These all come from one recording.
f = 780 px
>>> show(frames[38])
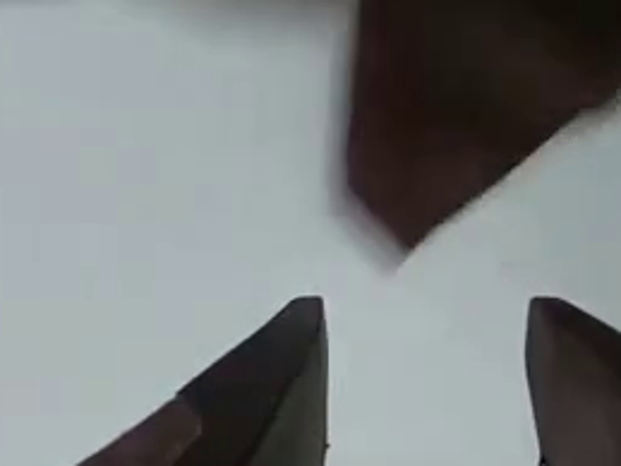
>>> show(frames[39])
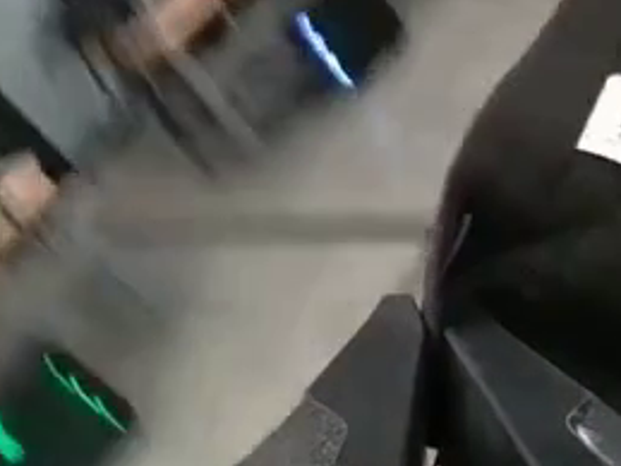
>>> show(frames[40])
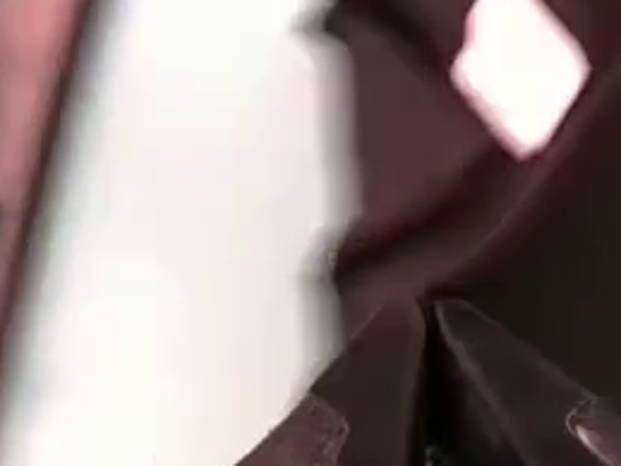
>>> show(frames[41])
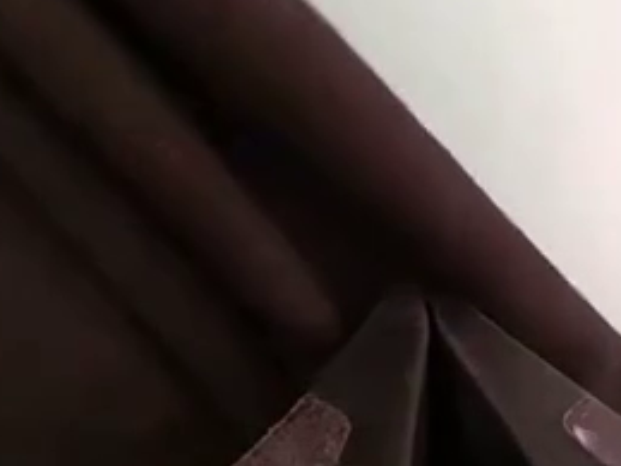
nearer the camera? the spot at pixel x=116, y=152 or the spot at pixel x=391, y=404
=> It looks like the spot at pixel x=391, y=404 is nearer.
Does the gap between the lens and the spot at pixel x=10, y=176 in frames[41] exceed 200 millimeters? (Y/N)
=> N
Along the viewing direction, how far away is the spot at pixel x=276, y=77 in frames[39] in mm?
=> Approximately 3797 millimeters.
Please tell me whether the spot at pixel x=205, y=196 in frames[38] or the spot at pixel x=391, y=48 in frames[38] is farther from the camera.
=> My answer is the spot at pixel x=205, y=196 in frames[38].
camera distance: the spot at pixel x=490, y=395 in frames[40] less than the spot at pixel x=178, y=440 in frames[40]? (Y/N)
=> Y
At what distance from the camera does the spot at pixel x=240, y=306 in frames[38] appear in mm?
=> Somewhere near 288 millimeters.
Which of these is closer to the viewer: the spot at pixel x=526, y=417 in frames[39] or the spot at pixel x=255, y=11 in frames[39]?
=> That would be the spot at pixel x=526, y=417 in frames[39].
